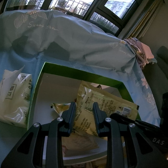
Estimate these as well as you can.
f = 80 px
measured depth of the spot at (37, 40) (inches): 10.4
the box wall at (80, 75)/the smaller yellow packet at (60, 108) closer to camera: smaller yellow packet
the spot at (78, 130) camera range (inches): 4.4
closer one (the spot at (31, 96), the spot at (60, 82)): spot at (31, 96)
